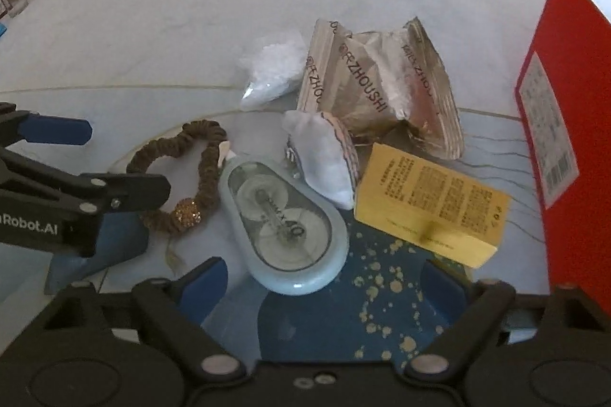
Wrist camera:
How about the yellow carton @ x=441, y=210, does it exceed 3 cm across? Reply YES or NO.
Answer: YES
I'd like the distance from the camera to the yellow carton @ x=441, y=210. (in centimetres)
Answer: about 15.4 cm
